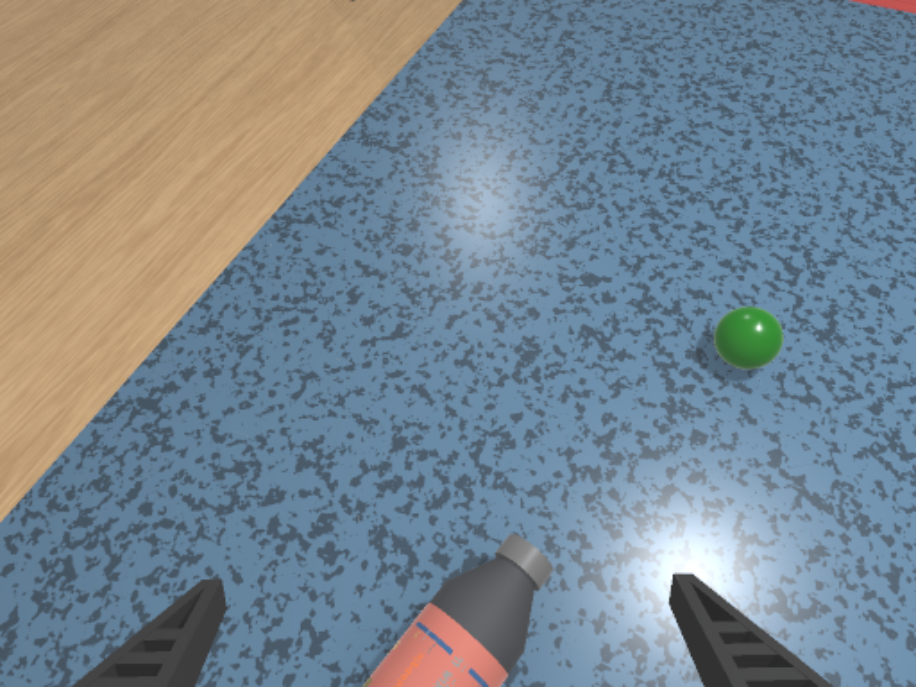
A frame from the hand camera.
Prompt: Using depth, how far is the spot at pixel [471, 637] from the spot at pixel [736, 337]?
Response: 9.9 in

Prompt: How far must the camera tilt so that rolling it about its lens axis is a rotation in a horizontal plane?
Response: 33 deg

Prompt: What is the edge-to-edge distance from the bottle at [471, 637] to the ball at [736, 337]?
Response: 7.5 in

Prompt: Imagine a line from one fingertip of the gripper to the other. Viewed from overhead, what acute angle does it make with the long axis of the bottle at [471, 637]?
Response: 50 deg

